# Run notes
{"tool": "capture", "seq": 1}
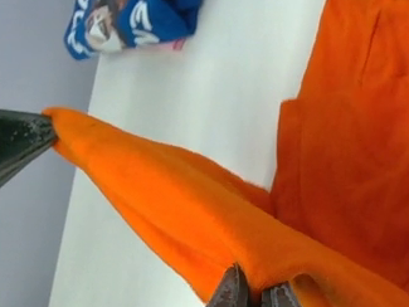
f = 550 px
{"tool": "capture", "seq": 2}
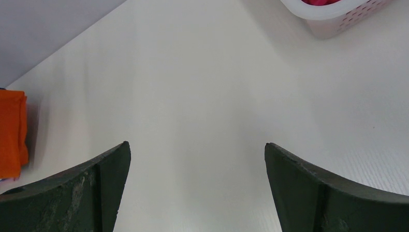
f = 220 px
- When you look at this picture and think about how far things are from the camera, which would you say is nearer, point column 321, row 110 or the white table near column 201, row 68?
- Closer: point column 321, row 110
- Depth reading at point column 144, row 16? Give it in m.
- It's about 0.482 m away.
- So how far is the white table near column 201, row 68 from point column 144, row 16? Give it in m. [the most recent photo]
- Roughly 0.212 m.
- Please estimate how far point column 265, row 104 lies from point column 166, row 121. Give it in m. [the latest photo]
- Just about 0.166 m.
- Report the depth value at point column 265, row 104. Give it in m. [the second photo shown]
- Estimated at 0.311 m.
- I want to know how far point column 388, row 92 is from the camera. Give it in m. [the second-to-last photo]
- 0.300 m from the camera.
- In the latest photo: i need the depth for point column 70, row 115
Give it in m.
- It's 0.503 m away.
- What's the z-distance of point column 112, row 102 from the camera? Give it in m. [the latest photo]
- Around 0.450 m.
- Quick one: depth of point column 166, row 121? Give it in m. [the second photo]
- Around 0.378 m.
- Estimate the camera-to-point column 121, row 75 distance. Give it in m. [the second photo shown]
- Point column 121, row 75 sits about 0.462 m away.
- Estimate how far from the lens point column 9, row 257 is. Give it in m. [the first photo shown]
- I'd say 0.815 m.
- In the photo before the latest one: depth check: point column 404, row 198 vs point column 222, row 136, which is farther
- Point column 222, row 136 is farther.
